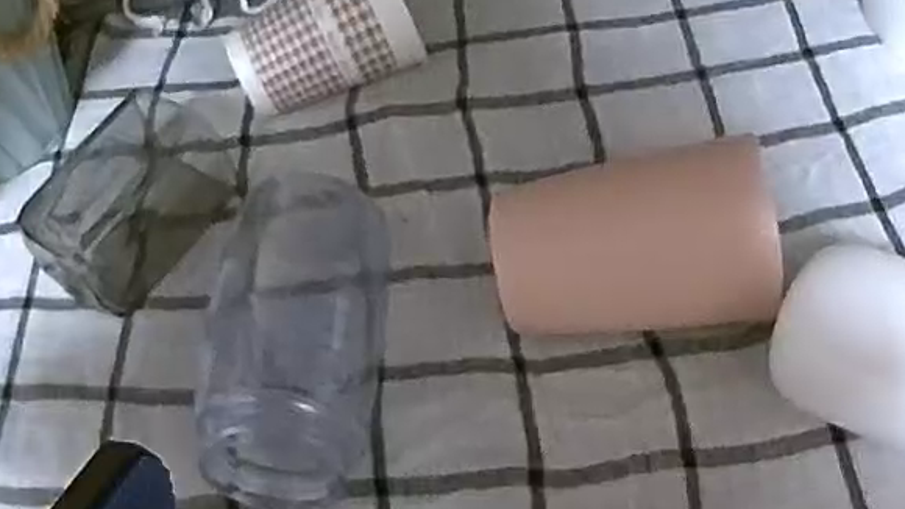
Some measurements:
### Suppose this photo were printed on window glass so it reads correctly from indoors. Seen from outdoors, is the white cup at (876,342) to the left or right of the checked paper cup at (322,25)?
left

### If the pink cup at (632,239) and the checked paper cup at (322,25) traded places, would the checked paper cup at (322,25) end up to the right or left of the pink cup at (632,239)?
right

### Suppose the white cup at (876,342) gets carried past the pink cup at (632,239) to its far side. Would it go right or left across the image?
left

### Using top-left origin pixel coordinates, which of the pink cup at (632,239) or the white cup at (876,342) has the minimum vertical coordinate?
the pink cup

